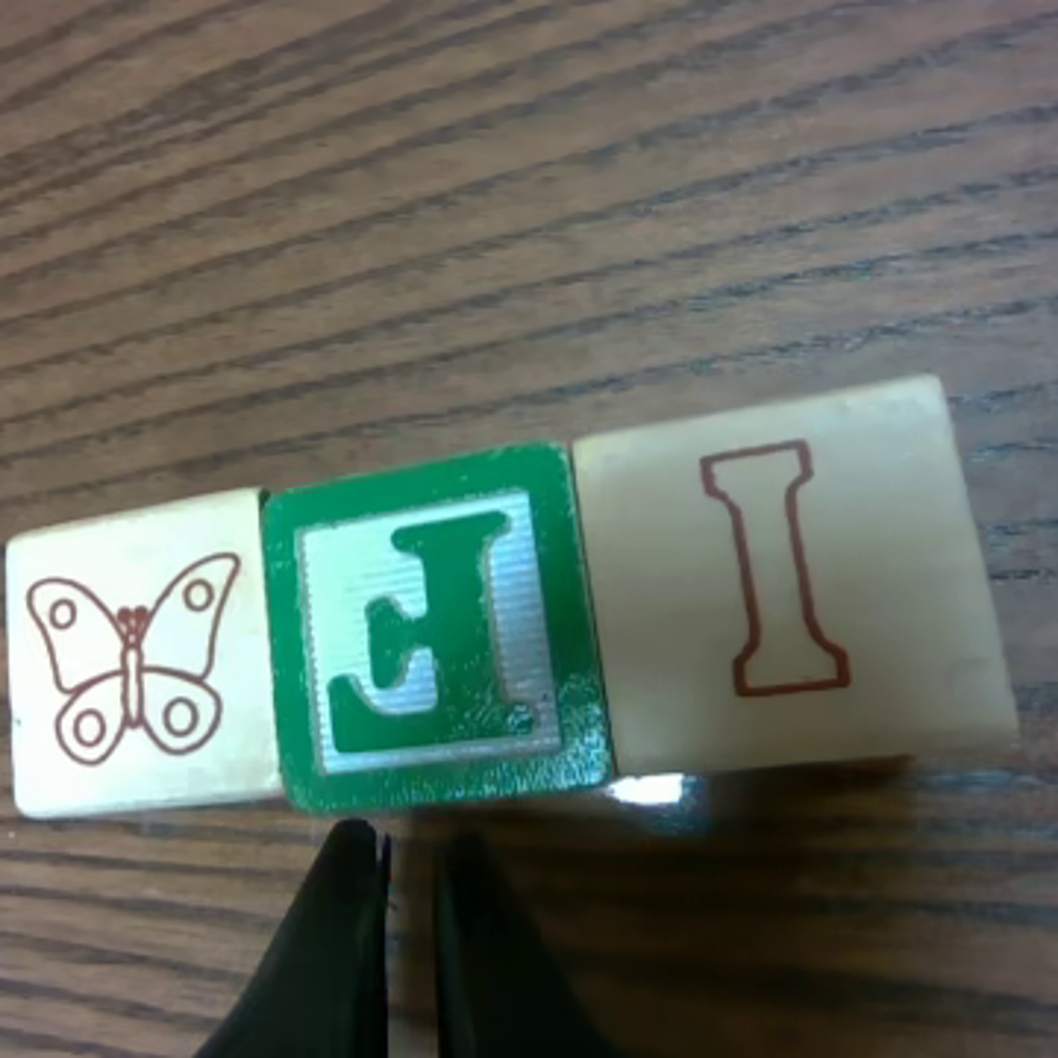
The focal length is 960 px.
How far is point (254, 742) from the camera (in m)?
0.09
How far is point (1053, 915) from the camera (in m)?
0.09
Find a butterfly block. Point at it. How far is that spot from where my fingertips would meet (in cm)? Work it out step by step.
Where the fingertips would meet: at (436, 875), depth ≈ 9.5 cm
Butterfly block: at (142, 721), depth ≈ 9.2 cm
Forward = object depth - fingertip depth = 9.2 - 9.5 = -0.3 cm
Right of the fingertips ≈ -2.8 cm
Down from the fingertips ≈ -1.6 cm
Total distance = √(forward² + right² + down²) = √((-0.3)² + (-2.8)² + (-1.6)²) = 3.2 cm
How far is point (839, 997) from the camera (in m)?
0.10
